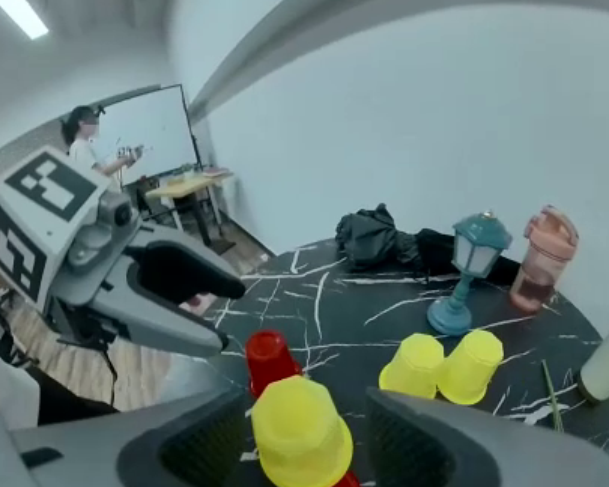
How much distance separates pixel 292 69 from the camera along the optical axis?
0.96 m

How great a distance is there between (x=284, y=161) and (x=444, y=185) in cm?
91.6

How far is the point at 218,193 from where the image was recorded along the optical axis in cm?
293.0

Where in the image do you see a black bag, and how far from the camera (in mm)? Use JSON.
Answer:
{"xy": [373, 232], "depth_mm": 485}

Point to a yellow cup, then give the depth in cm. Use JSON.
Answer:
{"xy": [301, 435], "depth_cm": 7.2}

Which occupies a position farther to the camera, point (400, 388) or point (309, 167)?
point (309, 167)

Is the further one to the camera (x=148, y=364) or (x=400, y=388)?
(x=148, y=364)

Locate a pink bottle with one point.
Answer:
(545, 260)

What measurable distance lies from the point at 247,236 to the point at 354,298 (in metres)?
2.16

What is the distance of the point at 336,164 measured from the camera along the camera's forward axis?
944 millimetres

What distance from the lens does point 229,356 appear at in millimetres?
310

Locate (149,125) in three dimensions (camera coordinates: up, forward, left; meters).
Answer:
(1.351, 2.128, 1.672)

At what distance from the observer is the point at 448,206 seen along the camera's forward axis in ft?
1.93

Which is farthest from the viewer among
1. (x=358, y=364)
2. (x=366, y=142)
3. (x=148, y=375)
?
(x=148, y=375)

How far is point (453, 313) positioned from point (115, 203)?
0.43 metres

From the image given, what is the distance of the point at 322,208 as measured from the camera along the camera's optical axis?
3.702ft

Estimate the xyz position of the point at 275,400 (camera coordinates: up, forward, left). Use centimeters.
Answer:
(-6.8, 8.4, 1.3)

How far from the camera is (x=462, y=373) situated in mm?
202

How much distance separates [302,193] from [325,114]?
43.9cm

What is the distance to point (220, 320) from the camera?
0.38 meters
